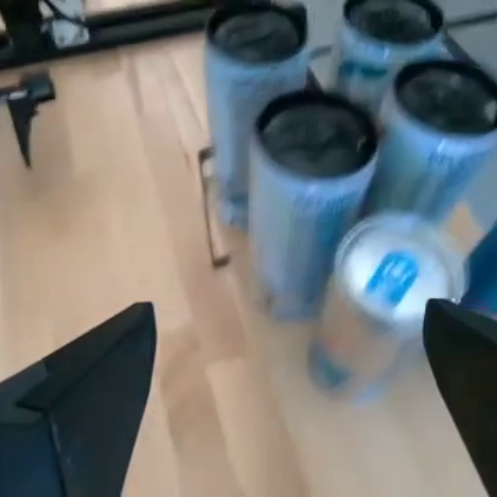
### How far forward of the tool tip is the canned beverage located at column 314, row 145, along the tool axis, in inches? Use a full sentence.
Along where the gripper points, the separation between its tips and the canned beverage located at column 314, row 145 is 4.1 inches.

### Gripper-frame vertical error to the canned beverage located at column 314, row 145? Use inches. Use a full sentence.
In the gripper's own frame, the vertical correction needed to align with the canned beverage located at column 314, row 145 is 1.1 inches up.

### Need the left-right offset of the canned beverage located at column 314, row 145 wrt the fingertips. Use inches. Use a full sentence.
The arm's lateral step to align the jaws with the canned beverage located at column 314, row 145 is 0.7 inches right.

